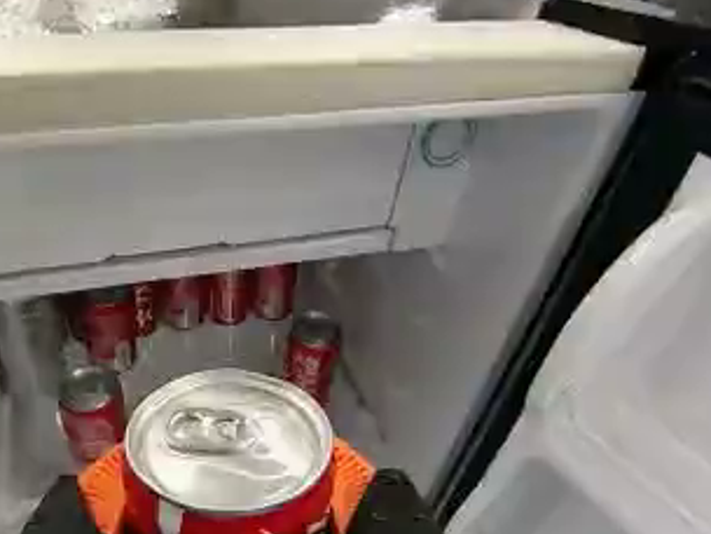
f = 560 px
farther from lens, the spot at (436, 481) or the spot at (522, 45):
the spot at (436, 481)
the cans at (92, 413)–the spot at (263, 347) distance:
0.31 m
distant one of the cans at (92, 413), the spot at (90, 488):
the cans at (92, 413)
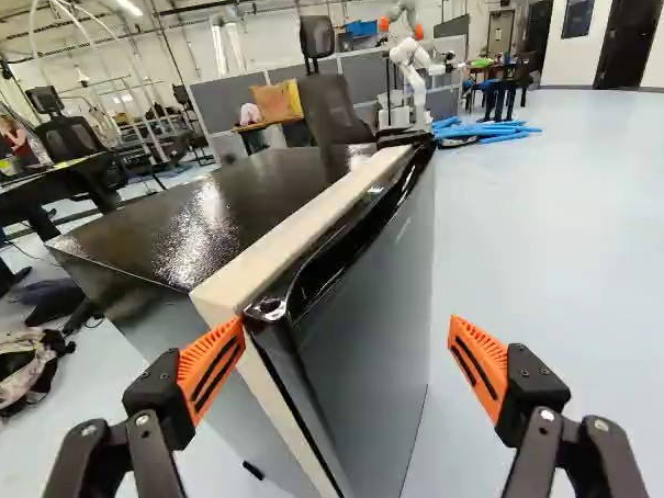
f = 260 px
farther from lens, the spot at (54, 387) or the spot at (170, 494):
the spot at (54, 387)
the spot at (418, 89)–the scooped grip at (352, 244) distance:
3.34 m
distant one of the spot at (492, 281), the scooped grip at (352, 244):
the spot at (492, 281)
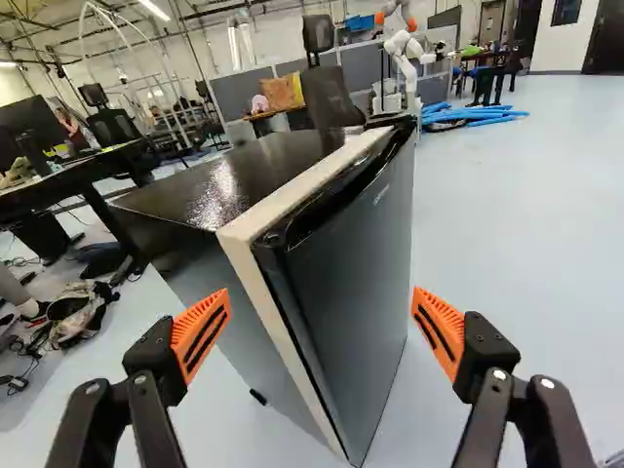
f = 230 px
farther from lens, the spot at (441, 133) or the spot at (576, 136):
the spot at (441, 133)
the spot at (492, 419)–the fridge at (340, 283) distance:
0.23 m
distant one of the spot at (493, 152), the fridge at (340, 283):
the spot at (493, 152)
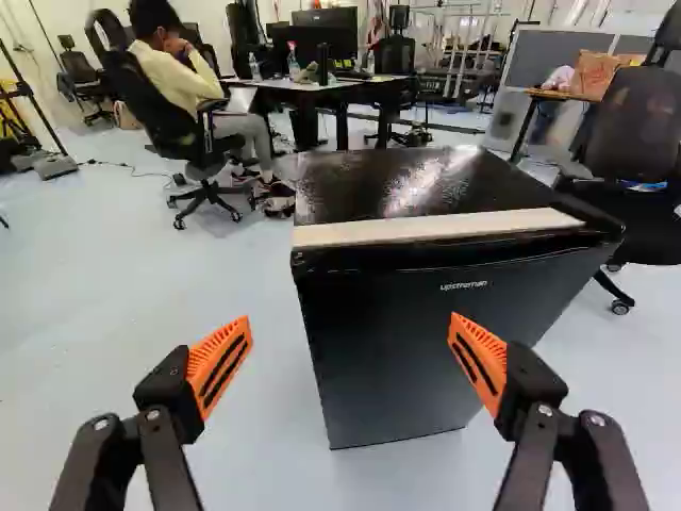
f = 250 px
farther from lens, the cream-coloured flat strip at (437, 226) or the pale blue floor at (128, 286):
the pale blue floor
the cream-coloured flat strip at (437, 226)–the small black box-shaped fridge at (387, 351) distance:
0.24 m
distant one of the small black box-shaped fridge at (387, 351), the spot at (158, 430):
the small black box-shaped fridge at (387, 351)
